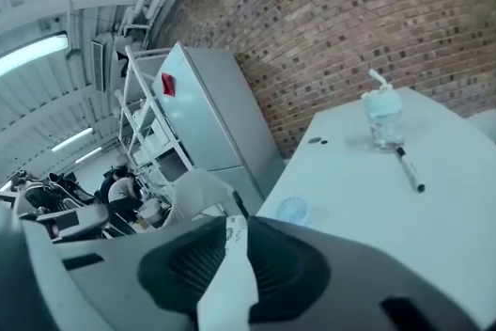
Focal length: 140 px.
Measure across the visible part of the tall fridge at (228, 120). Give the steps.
Real span ≈ 69.1 cm
Endpoints: (183, 145), (257, 105)
Span in the image = √((257 − 183)² + (145 − 105)²) = 84 px
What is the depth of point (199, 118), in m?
0.892
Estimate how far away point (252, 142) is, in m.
1.022
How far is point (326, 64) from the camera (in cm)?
83.1
